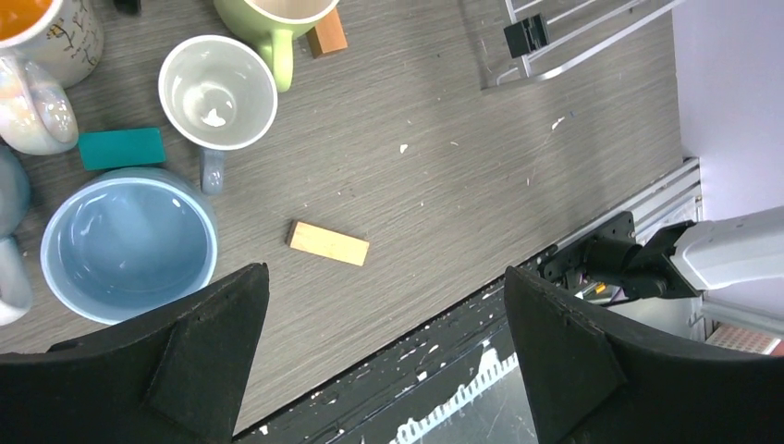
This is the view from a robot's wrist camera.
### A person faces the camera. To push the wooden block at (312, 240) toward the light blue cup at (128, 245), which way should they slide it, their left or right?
right

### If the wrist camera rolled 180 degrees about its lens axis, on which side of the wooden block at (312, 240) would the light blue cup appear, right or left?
right

